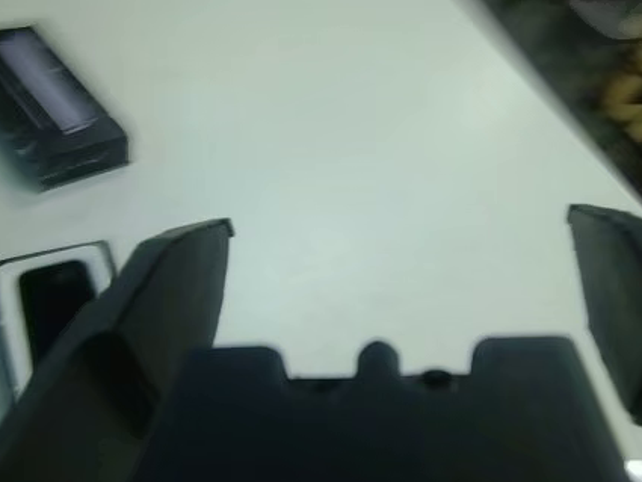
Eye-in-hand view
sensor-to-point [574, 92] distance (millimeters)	2520
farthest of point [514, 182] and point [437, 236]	point [514, 182]
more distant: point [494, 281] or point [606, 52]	point [606, 52]
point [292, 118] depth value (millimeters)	387
